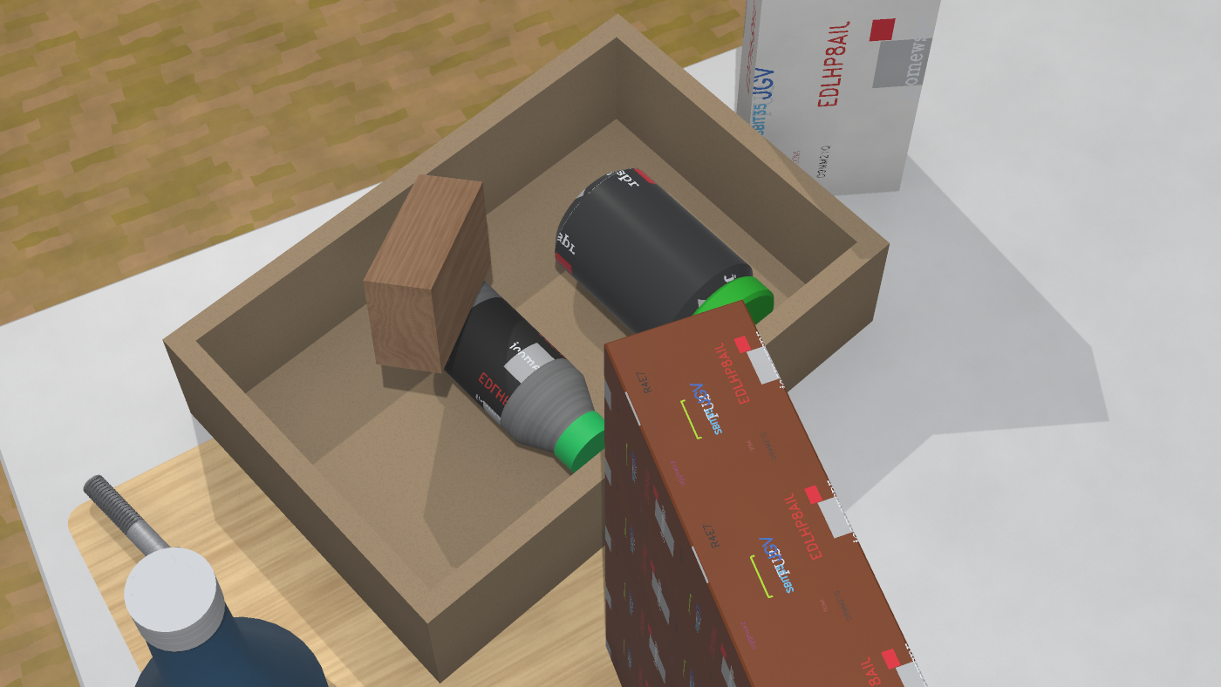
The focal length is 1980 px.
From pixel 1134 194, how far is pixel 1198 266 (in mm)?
55

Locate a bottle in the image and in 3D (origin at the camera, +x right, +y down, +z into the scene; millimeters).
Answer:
(525, 382), at (-42, 19, 975)

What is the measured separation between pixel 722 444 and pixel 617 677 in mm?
294

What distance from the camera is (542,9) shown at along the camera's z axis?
6.860ft

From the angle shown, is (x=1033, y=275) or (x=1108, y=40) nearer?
(x=1033, y=275)

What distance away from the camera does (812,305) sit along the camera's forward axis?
3.173 ft

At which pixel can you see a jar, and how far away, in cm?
(651, 255), 99.2 cm

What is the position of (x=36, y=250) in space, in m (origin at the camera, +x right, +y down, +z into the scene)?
(-0.562, -0.091, 1.937)

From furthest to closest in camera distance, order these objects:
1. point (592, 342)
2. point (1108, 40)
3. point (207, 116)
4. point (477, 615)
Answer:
point (207, 116), point (1108, 40), point (592, 342), point (477, 615)

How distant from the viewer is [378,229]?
3.314 feet

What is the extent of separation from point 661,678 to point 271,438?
9.12 inches

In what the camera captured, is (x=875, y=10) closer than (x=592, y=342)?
Yes

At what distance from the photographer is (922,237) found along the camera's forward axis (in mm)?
1077

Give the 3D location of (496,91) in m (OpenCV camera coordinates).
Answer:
(-0.117, -0.260, 2.036)

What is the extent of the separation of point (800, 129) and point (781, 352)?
0.427ft

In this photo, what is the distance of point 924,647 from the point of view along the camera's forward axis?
957 mm

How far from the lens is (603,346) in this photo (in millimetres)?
1039

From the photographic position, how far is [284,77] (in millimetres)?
2045

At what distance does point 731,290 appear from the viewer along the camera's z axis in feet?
3.224
